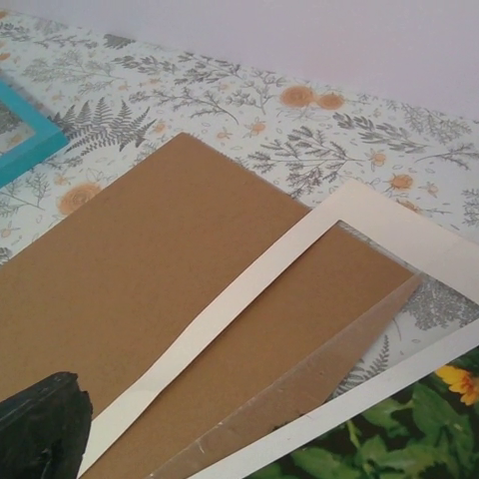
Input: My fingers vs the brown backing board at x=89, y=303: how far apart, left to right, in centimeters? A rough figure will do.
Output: 17cm left
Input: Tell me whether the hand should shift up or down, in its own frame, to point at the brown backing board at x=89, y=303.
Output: down
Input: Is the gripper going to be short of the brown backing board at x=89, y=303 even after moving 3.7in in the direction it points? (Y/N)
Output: Y
